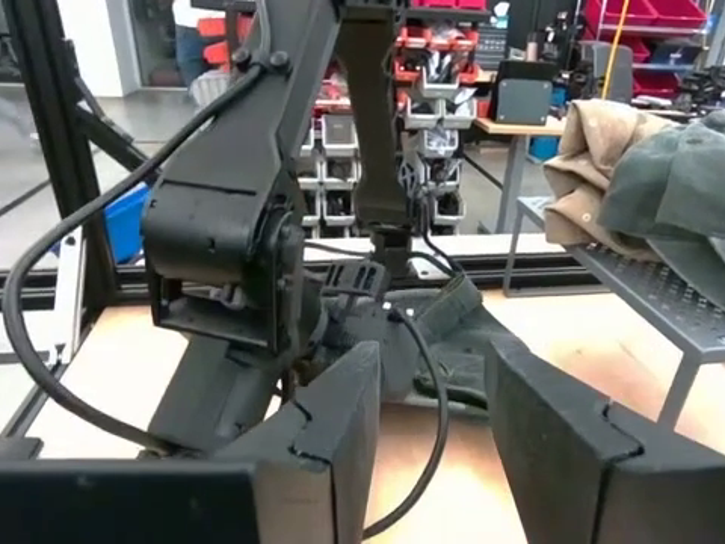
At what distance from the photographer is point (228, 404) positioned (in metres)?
0.250

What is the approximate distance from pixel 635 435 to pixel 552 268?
677 mm

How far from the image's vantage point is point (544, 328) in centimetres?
58.8

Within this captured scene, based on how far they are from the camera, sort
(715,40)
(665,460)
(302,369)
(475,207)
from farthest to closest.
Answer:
(715,40) → (475,207) → (302,369) → (665,460)

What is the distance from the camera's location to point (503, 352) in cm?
9.3

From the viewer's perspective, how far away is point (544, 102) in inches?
87.75

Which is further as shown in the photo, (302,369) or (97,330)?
(97,330)

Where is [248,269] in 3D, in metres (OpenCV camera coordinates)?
(-0.054, -0.001, 0.236)

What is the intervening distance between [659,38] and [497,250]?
515.3cm

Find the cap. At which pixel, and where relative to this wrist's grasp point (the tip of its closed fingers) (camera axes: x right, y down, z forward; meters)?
(464, 333), offset (0.101, 0.050, 0.438)

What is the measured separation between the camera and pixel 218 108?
0.260 meters

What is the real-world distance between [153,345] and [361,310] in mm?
296

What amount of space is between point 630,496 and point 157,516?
4.8 centimetres

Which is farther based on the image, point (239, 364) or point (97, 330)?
point (97, 330)

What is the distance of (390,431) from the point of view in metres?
0.435

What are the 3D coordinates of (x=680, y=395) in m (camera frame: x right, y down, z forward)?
(0.234, 0.090, 0.343)

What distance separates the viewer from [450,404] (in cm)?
44.3

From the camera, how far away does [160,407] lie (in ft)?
0.814
